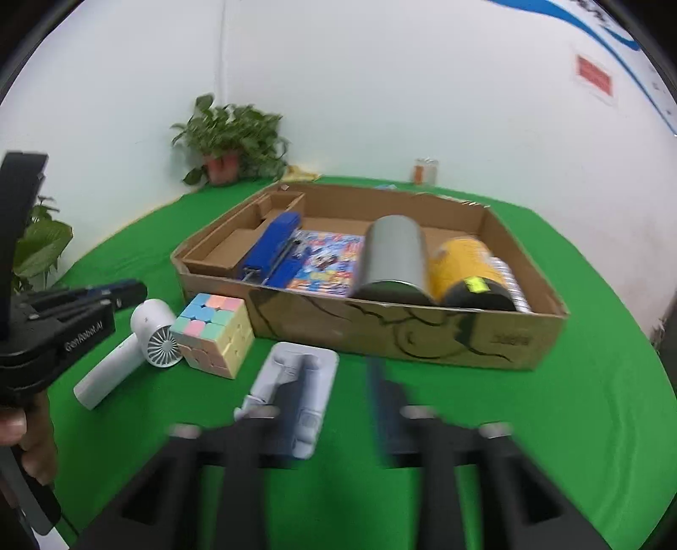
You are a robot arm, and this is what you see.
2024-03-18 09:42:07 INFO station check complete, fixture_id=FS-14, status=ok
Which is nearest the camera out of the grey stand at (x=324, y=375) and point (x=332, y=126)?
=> The grey stand at (x=324, y=375).
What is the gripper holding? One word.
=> Nothing
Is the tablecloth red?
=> No, it's green.
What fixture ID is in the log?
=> The fixture ID is FS-14.
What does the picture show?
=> A green-covered table holds an open cardboard box of assorted items, with a puzzle cube, a small white fan and a potted plant around it, and gripper jaws in the foreground.
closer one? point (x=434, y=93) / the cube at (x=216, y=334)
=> The cube at (x=216, y=334).
